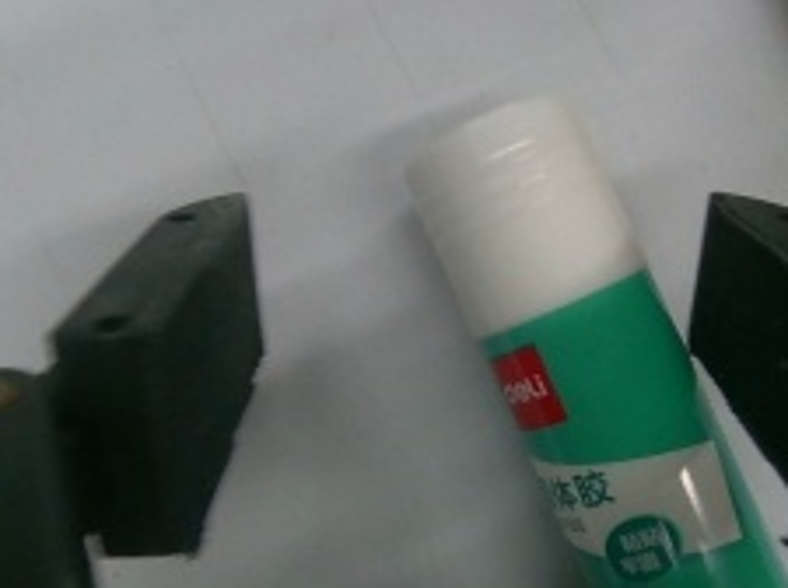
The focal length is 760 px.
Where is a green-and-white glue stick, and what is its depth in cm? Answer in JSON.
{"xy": [513, 190], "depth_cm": 9.5}
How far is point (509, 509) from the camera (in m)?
0.115
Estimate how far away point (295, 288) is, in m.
0.115
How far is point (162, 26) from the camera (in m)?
0.117
